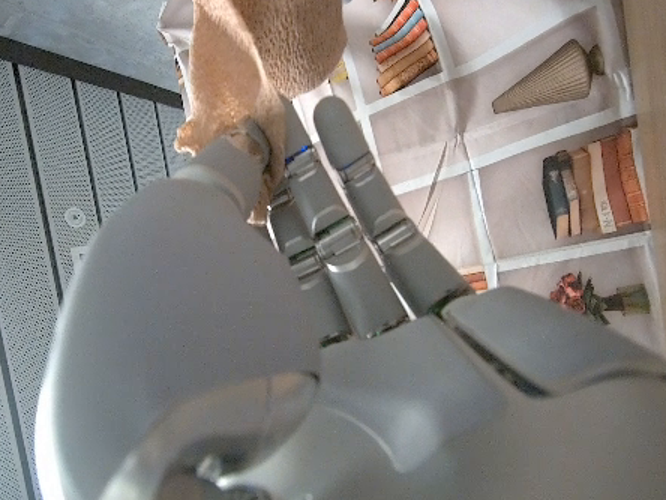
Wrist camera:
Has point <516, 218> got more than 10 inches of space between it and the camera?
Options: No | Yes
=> Yes
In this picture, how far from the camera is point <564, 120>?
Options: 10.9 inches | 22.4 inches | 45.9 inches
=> 22.4 inches
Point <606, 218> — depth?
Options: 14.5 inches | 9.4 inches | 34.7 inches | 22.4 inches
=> 22.4 inches
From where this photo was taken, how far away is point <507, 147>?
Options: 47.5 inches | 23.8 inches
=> 23.8 inches
